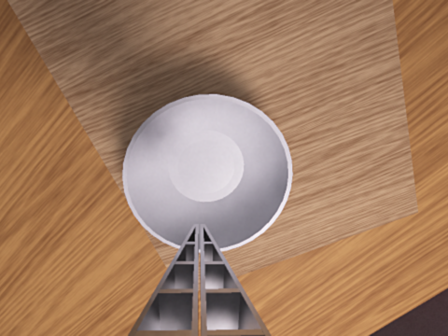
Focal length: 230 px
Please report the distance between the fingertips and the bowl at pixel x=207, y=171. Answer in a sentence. From the end effector fingertips to the bowl it is 3.0 inches.
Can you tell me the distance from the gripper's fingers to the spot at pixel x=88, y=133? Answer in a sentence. The straight-line distance between the gripper tips and the spot at pixel x=88, y=133 is 5.2 inches.
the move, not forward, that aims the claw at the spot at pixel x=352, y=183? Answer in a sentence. Depth aside, aligning with the spot at pixel x=352, y=183 needs a move of 5.8 inches to the right and 0.1 inches up.
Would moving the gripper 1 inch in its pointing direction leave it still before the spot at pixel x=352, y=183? yes
